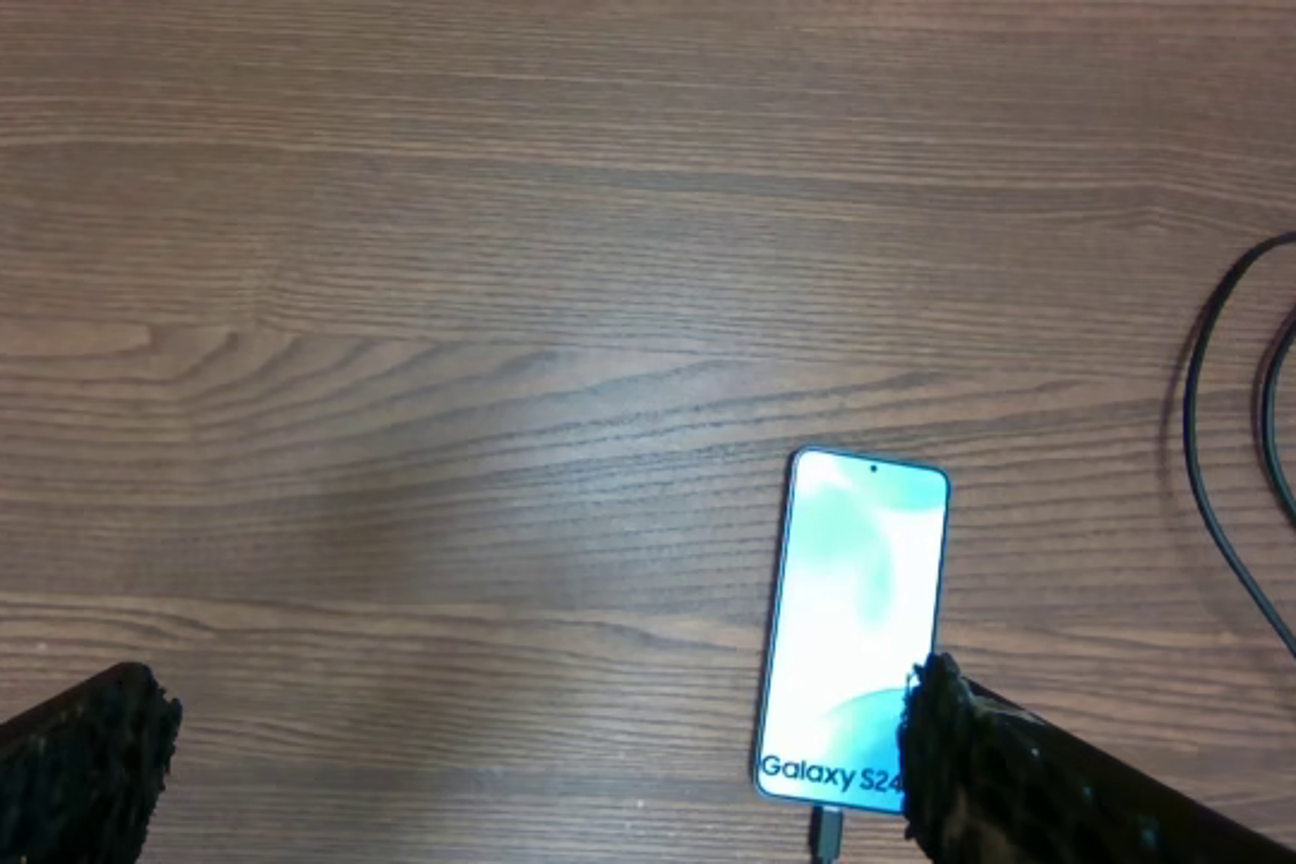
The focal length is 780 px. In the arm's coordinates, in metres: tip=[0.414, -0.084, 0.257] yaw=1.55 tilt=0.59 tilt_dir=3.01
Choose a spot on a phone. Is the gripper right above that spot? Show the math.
Phone: at (867, 507)
Going straight down, the gripper lands at: (500, 579)
Error right in the image ≈ 0.168 m
Error up in the image ≈ 0.035 m
Image right, in the arm's axes = (cos(yaw), sin(yaw)) = (cos(1.55), sin(1.55)) = (0.021, 1.000)
Image up, in the arm's axes = (-sin(yaw), cos(yaw)) = (-1.000, 0.021)
Move = error right · image right + error up · image up = 0.168 · (0.021, 1.000) + 0.035 · (-1.000, 0.021) = (-0.031, 0.169) m
Goal = tip + move = (0.414, -0.084) + (-0.031, 0.169) = (0.383, 0.085) m
Distance to move = √((-0.031)² + 0.169²) = 0.172 m
Lined up (within 0.02 m)? 0.172 ≥ 0.02, so no
